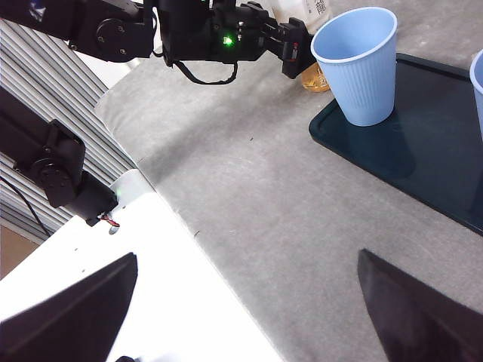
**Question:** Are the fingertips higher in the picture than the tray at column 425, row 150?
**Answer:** No

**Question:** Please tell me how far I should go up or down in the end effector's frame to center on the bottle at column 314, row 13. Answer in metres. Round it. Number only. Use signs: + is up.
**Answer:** 0.11

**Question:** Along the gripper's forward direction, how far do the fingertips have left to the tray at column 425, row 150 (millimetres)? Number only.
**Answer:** 237

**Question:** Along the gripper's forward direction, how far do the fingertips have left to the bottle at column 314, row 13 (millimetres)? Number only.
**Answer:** 346

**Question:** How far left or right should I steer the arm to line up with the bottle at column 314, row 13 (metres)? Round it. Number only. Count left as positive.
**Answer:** -0.08

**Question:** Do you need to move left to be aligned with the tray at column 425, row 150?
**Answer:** No

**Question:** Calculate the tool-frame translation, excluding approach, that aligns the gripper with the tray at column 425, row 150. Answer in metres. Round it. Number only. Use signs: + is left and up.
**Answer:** -0.18, -0.03

